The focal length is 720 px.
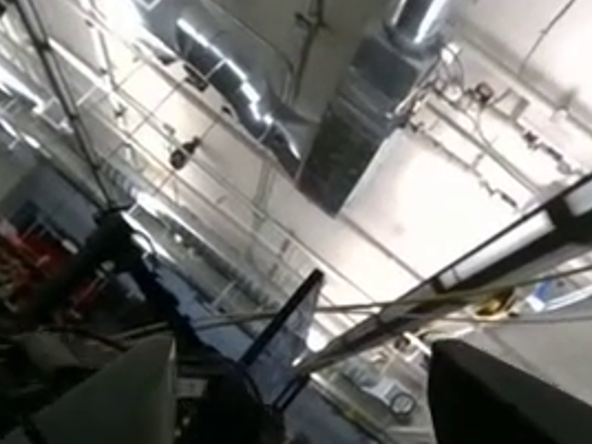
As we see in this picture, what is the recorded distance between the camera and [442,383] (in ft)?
0.33

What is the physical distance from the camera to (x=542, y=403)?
0.270 ft

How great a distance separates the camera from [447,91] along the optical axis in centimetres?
358.7

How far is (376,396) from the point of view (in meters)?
5.34

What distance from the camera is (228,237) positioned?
19.034ft

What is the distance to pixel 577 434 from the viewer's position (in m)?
0.07

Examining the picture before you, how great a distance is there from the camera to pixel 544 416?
0.258ft

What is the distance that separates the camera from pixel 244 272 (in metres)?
5.84

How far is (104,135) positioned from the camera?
5.55 meters

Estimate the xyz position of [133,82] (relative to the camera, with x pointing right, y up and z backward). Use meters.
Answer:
(-1.226, 1.044, -5.330)
